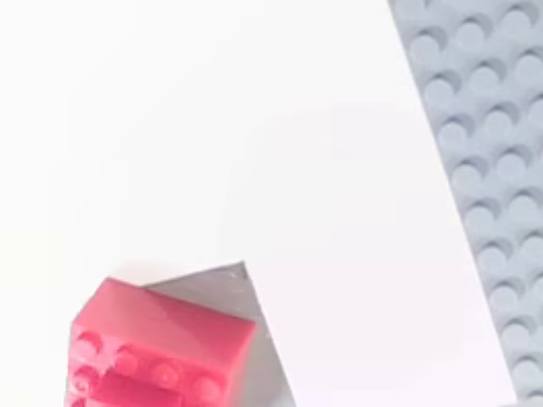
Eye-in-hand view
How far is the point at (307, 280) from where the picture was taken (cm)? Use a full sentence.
In this image, the depth of the point at (307, 280) is roughly 21.4 centimetres.
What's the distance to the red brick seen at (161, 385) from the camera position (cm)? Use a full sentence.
From the look of it, the red brick seen at (161, 385) is 20.6 centimetres from the camera.
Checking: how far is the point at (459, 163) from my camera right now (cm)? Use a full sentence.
The point at (459, 163) has a depth from the camera of 19.7 centimetres.
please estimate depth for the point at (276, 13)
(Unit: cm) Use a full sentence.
Along the camera's viewing axis, the point at (276, 13) is 19.5 centimetres out.
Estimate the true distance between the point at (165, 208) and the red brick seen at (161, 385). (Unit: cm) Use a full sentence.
In the real scene, the point at (165, 208) and the red brick seen at (161, 385) are separated by 3.4 centimetres, point to point.
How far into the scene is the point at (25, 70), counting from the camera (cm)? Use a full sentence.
The distance between the lens and the point at (25, 70) is 21.1 centimetres.
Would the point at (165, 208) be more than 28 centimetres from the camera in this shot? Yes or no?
No.
